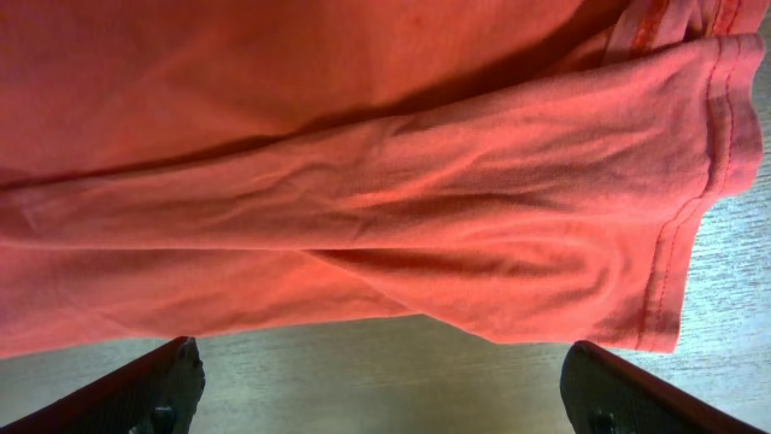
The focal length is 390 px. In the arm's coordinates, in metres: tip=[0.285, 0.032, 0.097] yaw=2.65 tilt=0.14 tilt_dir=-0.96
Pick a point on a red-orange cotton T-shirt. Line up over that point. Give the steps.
Red-orange cotton T-shirt: pixel (287, 163)
Spot straight below the gripper: (410, 209)
Offset right in the image ≈ -0.063 m
Offset up in the image ≈ 0.021 m
Image right, in the arm's axes = (cos(yaw), sin(yaw)) = (cos(2.65), sin(2.65)) = (-0.882, 0.472)
Image up, in the arm's axes = (-sin(yaw), cos(yaw)) = (-0.472, -0.882)
Move = offset right × image right + offset up × image up = -0.063 × (-0.882, 0.472) + 0.021 × (-0.472, -0.882) = (0.046, -0.048) m
Goal = tip + move = (0.285, 0.032) + (0.046, -0.048) = (0.331, -0.016) m
Length of the move = √(0.046² + (-0.048)²) = 0.066 m
Lined up to begin with (within 0.02 m)? 0.066 ≥ 0.02, so no
